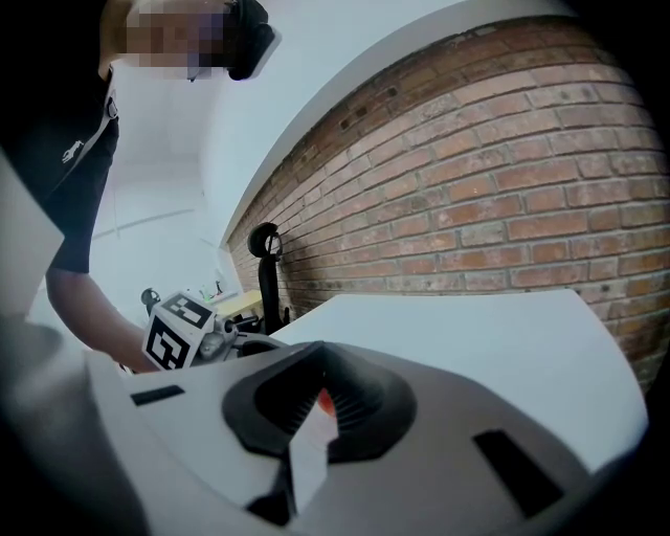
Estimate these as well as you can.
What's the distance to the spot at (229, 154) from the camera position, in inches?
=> 31.5 in
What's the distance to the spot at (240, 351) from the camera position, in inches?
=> 6.9 in
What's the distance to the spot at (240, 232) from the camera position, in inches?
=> 55.2 in
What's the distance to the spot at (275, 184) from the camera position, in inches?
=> 30.7 in
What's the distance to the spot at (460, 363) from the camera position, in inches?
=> 7.4 in
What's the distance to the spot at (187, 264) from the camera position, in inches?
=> 62.0 in
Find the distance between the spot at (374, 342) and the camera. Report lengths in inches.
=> 12.7 in
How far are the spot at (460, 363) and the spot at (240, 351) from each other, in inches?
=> 12.7 in
